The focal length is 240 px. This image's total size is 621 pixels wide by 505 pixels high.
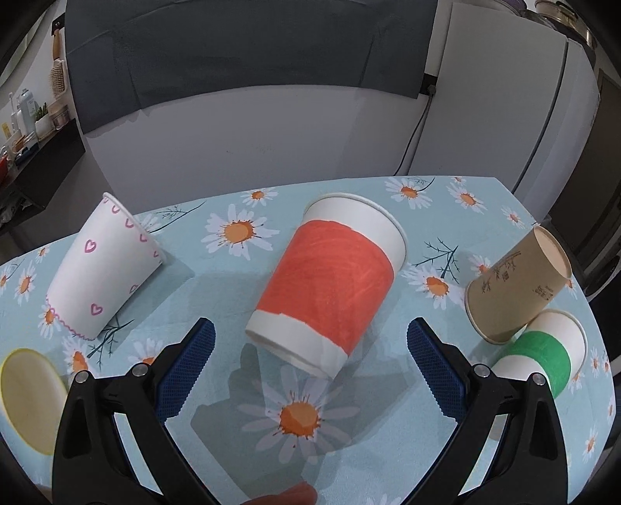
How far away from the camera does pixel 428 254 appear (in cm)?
20.6

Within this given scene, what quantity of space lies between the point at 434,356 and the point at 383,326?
0.080 metres

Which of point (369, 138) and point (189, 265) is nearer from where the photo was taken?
point (189, 265)

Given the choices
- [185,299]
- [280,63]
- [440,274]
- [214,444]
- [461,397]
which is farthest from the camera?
[280,63]

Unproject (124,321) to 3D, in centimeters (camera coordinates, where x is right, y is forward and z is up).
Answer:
(-14.0, 13.6, -5.2)

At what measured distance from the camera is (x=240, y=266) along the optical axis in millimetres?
179

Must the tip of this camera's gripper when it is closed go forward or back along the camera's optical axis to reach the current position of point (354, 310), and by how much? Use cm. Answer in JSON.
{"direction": "back", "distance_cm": 2.1}

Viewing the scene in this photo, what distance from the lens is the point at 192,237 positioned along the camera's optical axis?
193 mm

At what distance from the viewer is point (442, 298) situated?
0.577 feet

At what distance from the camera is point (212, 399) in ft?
0.379

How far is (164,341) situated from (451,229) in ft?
0.946

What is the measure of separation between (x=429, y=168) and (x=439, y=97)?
29.9cm

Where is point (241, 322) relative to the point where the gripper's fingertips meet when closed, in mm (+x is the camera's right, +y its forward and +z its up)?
(-45, 21, -12)

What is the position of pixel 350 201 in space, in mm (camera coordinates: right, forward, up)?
(23, 133, 30)

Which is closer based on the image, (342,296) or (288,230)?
(342,296)

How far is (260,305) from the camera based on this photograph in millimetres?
113

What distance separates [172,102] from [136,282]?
63.5 centimetres

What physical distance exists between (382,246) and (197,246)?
0.149m

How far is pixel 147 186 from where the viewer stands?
661 millimetres

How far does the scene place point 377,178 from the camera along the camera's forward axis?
0.278 meters

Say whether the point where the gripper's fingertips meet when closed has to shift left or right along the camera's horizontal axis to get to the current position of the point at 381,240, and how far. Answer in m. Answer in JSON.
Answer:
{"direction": "right", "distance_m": 0.039}

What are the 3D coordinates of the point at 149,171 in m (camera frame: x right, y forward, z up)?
(-0.527, 0.627, 0.268)

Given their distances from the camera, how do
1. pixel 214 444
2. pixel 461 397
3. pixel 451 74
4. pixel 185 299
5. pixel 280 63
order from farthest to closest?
pixel 451 74 > pixel 280 63 > pixel 185 299 > pixel 214 444 > pixel 461 397

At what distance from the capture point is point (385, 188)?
0.266m

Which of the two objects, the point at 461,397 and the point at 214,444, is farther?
the point at 214,444

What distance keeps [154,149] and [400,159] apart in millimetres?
918

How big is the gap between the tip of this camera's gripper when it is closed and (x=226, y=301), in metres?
0.065
